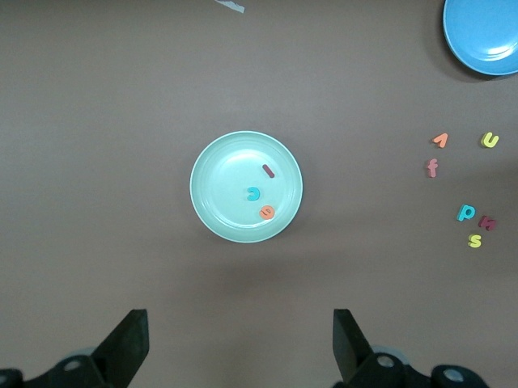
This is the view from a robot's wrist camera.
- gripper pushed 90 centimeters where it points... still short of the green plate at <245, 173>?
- no
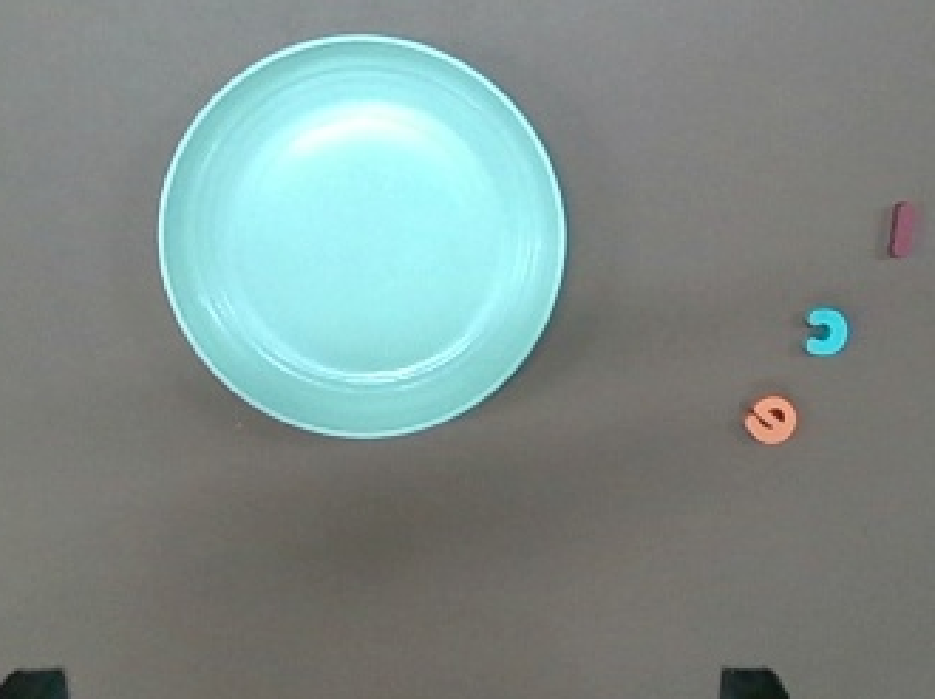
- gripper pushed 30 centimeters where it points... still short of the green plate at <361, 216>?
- yes
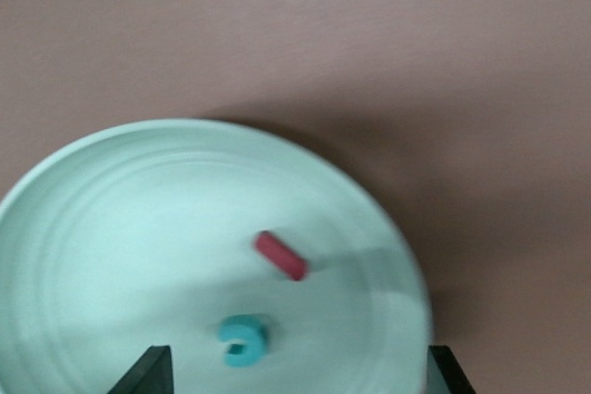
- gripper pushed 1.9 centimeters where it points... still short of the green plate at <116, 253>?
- yes
